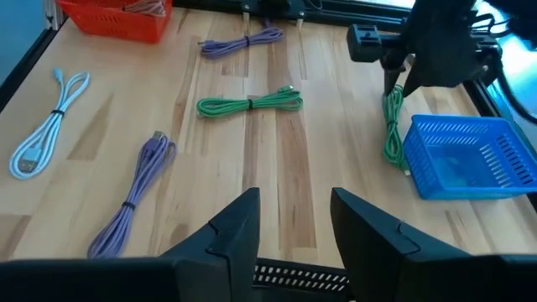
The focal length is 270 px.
Determine whether the blue basket at pixel <471, 159> is positioned to the right of the gripper in the frame.
=> yep
Tell me the along-axis distance from the gripper's tips to the blue basket at pixel <471, 159>. Measure in cm.
=> roughly 28.5 cm
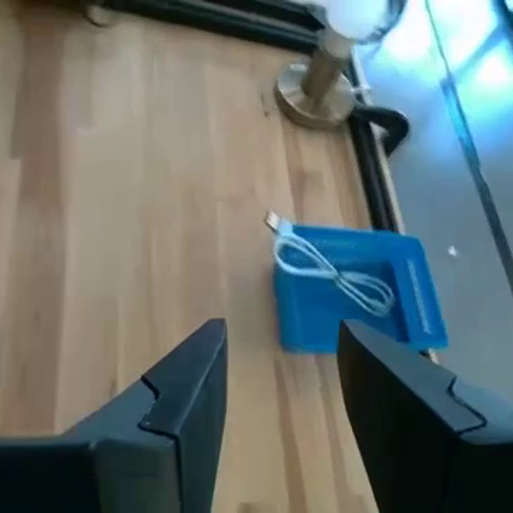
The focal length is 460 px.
Determine whether the blue basket at pixel <381, 254> is positioned to the right of the gripper in the frame.
=> yep
Tell me the along-axis distance from the gripper's tips to the blue basket at pixel <381, 254>. Measure in cm.
=> roughly 34.7 cm
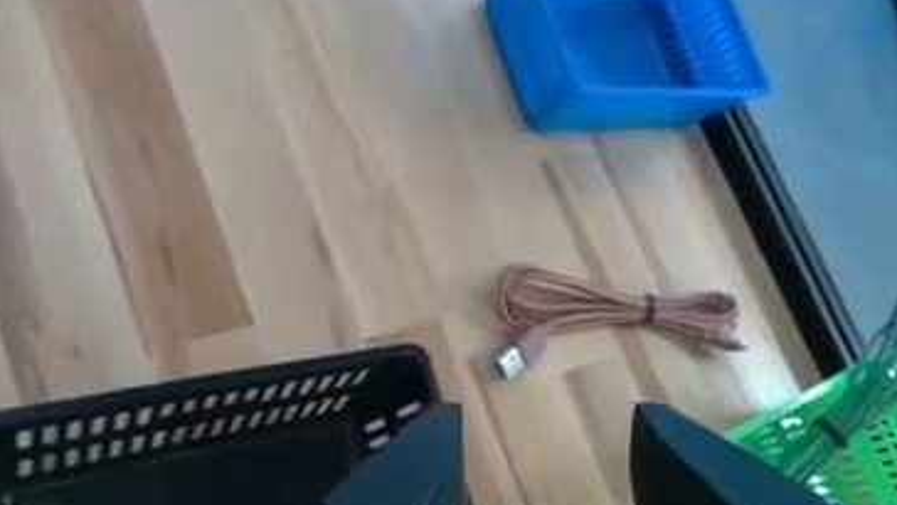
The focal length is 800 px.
Determine whether the blue basket at pixel <619, 33> is positioned to the right of the gripper in the frame.
=> yep
Tell me the along-axis distance from the gripper's tips to the blue basket at pixel <619, 33>. Measure in cm.
=> roughly 43.1 cm
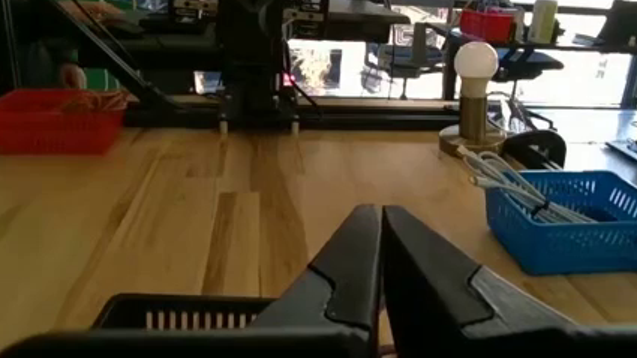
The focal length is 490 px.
Determine whether the blue basket at pixel <618, 244> is positioned to the right of the gripper in the frame.
=> yep
Tell me the along-axis distance from the gripper's tips to the blue basket at pixel <618, 244>. Measure in cm.
=> roughly 27.0 cm
